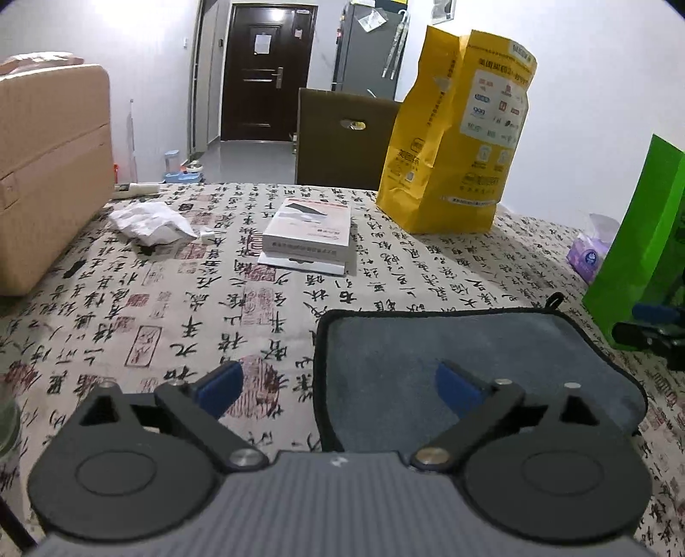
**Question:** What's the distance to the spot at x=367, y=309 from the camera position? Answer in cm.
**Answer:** 30 centimeters

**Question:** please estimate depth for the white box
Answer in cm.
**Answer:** 36 centimeters

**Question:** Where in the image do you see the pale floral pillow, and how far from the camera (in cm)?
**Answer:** Pale floral pillow not found

